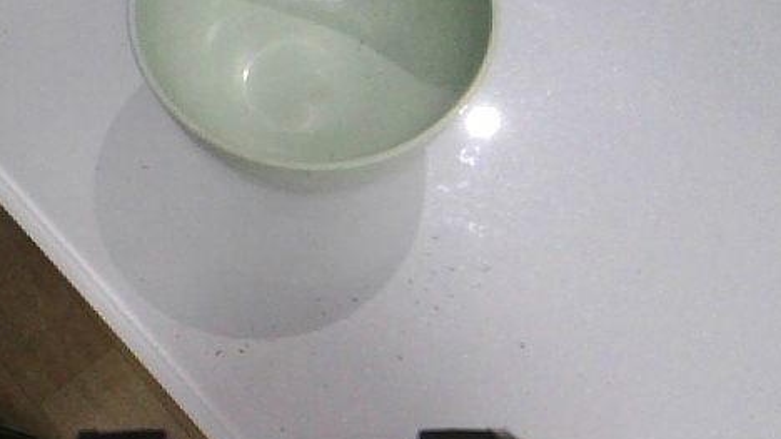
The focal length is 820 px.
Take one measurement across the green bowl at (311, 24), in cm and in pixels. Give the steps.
Actual size ~ 12.7 cm
Opposite edges: (131, 29), (491, 29)
Apparent size = 491 - 131 = 360 px
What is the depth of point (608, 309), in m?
0.322
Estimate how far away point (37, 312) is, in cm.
113.4
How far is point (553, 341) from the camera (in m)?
0.317
